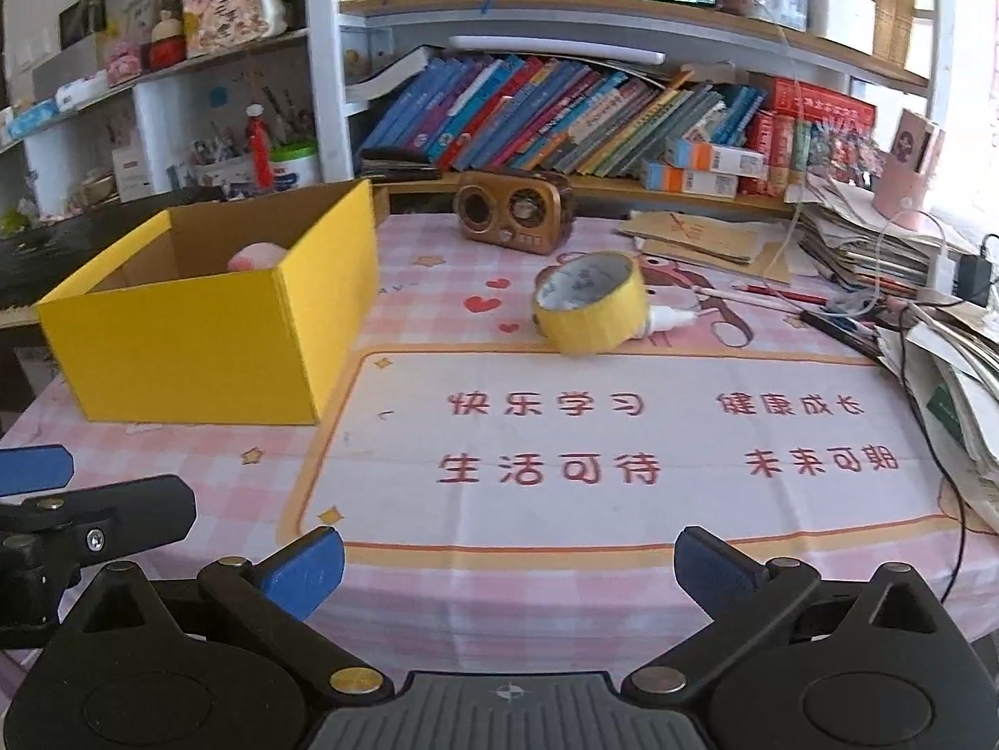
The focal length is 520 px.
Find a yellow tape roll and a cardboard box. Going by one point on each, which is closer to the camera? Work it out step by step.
Yellow tape roll: at (581, 309), depth ≈ 36.5 cm
Cardboard box: at (152, 331), depth ≈ 28.3 cm
Comparison: 28.3 < 36.5
Answer: cardboard box
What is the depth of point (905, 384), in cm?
35.5
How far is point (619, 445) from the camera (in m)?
0.324
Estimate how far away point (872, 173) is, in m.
0.624
